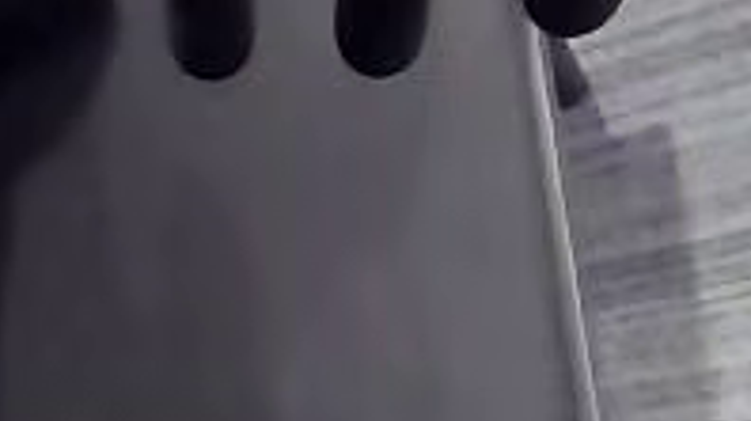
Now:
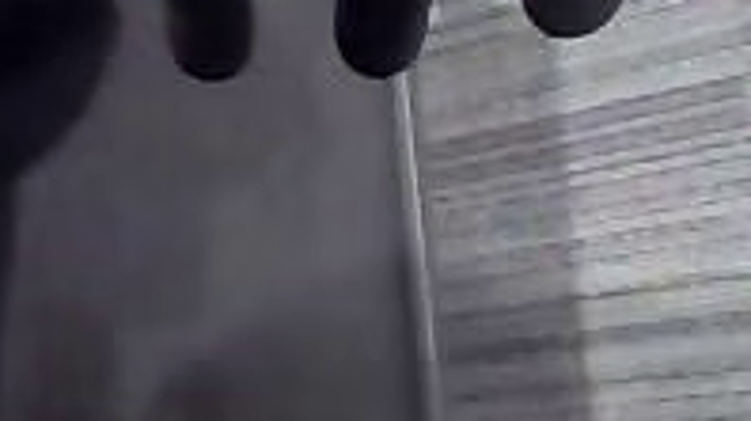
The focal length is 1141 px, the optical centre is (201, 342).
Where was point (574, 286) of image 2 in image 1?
[715, 416]
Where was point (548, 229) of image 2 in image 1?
[681, 358]
